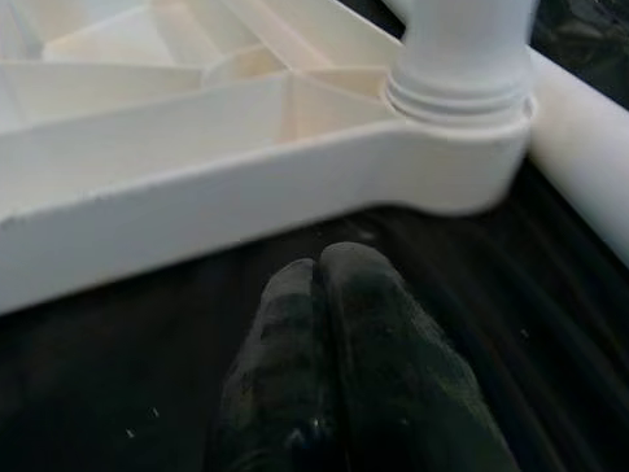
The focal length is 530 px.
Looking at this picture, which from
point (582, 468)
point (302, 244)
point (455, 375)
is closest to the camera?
point (455, 375)

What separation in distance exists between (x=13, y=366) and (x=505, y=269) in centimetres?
14.2

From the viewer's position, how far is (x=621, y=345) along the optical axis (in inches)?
5.51

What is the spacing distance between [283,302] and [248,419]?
0.061 feet

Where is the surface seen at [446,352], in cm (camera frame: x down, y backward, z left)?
(1.4, -6.7, -1.6)

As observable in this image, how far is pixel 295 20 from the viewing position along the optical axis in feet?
0.828

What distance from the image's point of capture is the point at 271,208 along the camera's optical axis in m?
0.164

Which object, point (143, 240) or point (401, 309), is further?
point (143, 240)

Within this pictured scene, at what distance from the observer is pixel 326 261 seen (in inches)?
3.46

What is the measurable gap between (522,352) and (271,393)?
0.329ft

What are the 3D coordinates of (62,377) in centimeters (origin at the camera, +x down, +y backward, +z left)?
(3.8, -13.9, 6.7)

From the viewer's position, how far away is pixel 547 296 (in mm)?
154

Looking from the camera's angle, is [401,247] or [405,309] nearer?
[405,309]

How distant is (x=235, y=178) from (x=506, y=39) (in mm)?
84

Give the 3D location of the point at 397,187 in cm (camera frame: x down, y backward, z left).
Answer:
(-1.6, -17.5, -2.7)

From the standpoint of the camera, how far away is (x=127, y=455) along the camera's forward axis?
126 mm

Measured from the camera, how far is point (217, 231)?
0.161 metres

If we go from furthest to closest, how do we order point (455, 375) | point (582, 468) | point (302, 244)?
point (302, 244), point (582, 468), point (455, 375)

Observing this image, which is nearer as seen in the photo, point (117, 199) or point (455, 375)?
point (455, 375)

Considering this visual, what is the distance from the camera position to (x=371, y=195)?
17.8 centimetres

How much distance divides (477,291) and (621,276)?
3.8cm

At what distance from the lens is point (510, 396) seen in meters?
0.131
